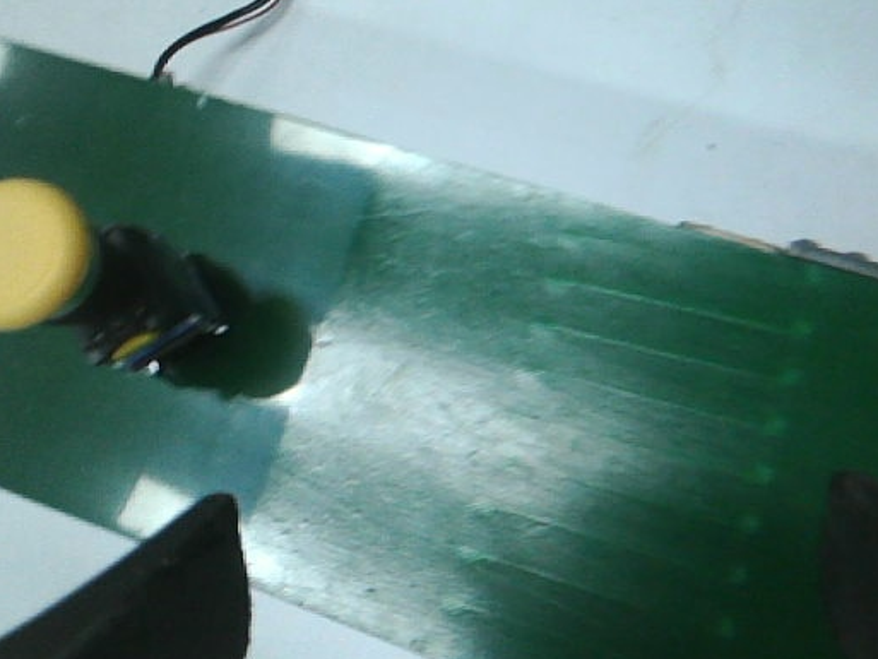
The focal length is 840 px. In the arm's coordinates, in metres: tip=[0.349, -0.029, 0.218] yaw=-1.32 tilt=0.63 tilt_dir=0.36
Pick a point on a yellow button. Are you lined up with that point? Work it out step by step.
Yellow button: pixel (38, 237)
Where the gripper would land if it went straight down: (580, 549)
Offset right in the picture ~ -0.121 m
Offset up in the picture ~ 0.072 m
Picture right, in the arm's axes = (cos(yaw), sin(yaw)) = (cos(-1.32), sin(-1.32)) = (0.248, -0.969)
Picture up, in the arm's axes = (-sin(yaw), cos(yaw)) = (0.969, 0.248)
Move = offset right * picture right + offset up * picture up = -0.121 * (0.248, -0.969) + 0.072 * (0.969, 0.248) = (0.040, 0.135) m
Goal = tip + move = (0.349, -0.029) + (0.040, 0.135) = (0.389, 0.106) m
Distance to move = sqrt(0.040**2 + 0.135**2) = 0.141 m
Lined up (within 0.02 m)? 0.141 >= 0.02, so no
